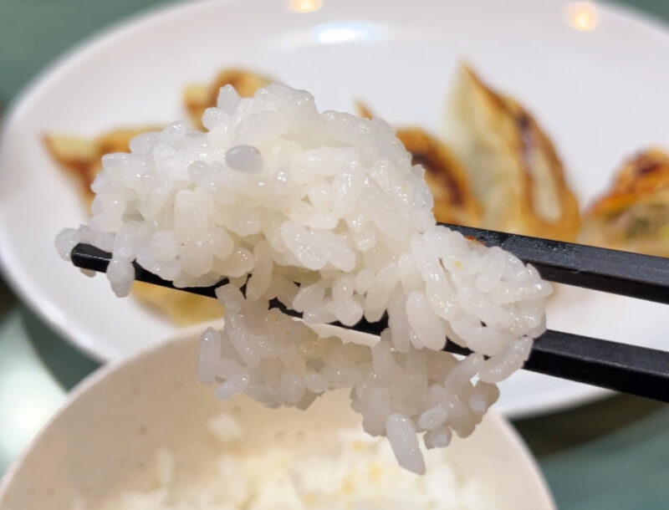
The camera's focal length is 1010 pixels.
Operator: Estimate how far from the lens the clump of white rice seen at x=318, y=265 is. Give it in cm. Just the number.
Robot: 15.1
